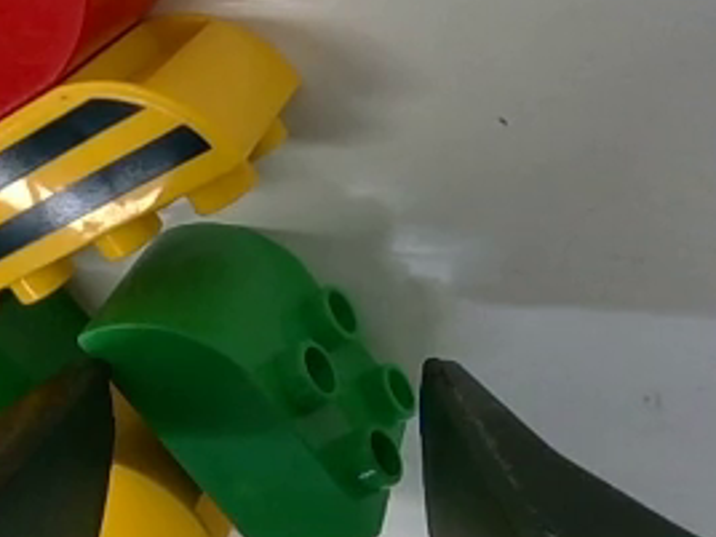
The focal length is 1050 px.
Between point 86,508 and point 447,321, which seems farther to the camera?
point 447,321

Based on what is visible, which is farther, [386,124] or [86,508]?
[386,124]

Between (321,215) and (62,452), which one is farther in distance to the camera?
(321,215)

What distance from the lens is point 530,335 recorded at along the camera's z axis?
0.164m

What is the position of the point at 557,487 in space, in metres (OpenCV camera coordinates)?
(0.018, 0.020, 0.097)

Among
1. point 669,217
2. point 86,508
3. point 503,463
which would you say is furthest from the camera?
point 669,217

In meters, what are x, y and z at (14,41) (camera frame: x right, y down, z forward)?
(-0.041, -0.027, 0.122)

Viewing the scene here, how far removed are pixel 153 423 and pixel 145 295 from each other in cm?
1.8

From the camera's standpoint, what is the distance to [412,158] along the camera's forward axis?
15.3 cm

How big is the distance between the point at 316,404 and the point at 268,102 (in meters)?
0.042

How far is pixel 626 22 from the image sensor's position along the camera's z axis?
139mm

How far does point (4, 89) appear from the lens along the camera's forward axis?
4.91 inches

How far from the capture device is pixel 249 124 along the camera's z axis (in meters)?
0.132

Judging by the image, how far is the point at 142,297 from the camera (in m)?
0.147

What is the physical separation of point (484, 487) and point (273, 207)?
0.075 meters

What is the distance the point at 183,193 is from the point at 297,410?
3.6 centimetres

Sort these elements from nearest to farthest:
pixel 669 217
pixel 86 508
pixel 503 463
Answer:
pixel 503 463
pixel 86 508
pixel 669 217

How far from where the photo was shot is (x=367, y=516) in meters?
0.147

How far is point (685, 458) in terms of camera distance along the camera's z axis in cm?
17.0

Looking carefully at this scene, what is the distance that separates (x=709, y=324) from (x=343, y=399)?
0.055 m

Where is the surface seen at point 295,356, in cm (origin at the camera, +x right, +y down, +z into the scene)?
(-0.9, 1.2, 14.6)

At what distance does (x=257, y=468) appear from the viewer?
0.146m

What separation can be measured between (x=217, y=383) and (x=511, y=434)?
4.6 cm
